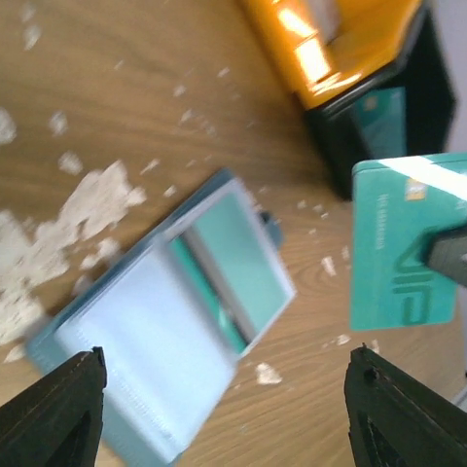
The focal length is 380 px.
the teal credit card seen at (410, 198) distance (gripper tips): 12.6 centimeters.
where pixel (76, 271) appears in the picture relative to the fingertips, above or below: Above.
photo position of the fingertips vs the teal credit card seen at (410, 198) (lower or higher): Lower.
